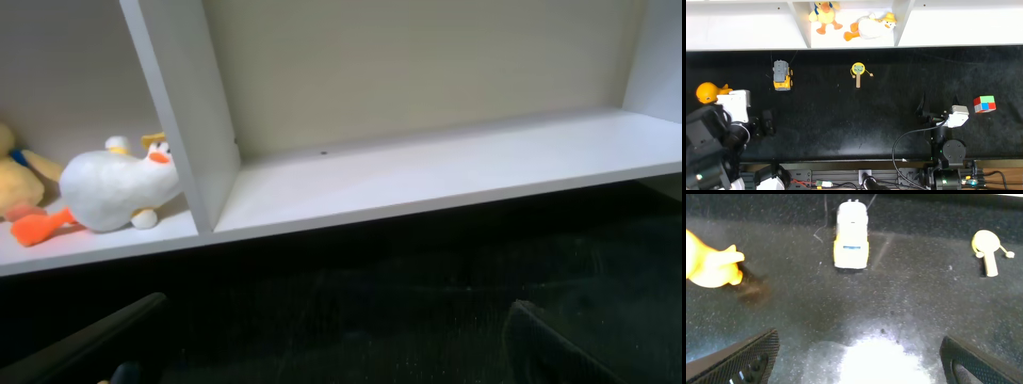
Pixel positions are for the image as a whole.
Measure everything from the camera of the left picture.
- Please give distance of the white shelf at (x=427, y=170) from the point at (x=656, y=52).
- 32.8 centimetres.
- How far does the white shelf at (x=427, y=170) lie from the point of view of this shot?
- 36.7 centimetres.
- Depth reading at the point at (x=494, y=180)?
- 33.6 centimetres.
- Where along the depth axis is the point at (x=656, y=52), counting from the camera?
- 41.7 centimetres.
